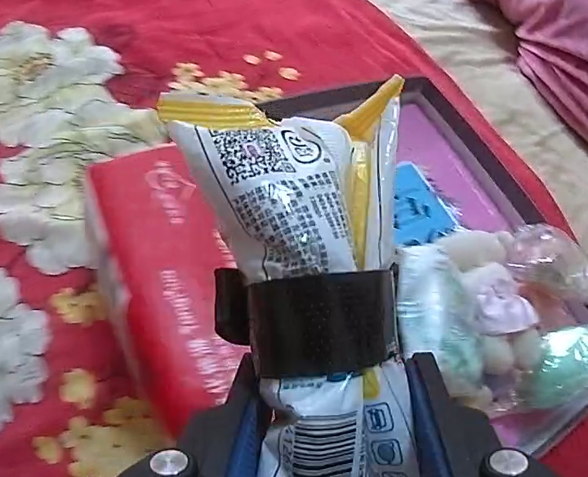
I need to know which of the point at (x=468, y=397) and the point at (x=354, y=255) is farther from the camera.
The point at (x=468, y=397), it's more distant.

how far the point at (x=554, y=267) from the point at (x=230, y=457)
~28.4 cm

Of the point at (x=359, y=413) and the point at (x=554, y=267), which lies nearer to the camera?
The nearer one is the point at (x=359, y=413).

